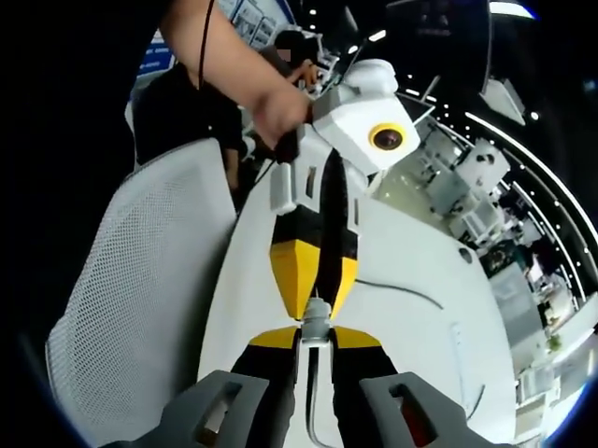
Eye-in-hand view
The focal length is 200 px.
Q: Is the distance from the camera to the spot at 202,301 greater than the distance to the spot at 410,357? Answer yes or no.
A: no
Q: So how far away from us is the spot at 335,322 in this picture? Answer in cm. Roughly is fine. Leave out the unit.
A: 30
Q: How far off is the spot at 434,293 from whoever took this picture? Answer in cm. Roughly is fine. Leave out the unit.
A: 46
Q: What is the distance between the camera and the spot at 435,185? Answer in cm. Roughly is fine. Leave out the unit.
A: 325
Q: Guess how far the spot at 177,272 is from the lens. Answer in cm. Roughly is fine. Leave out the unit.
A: 23
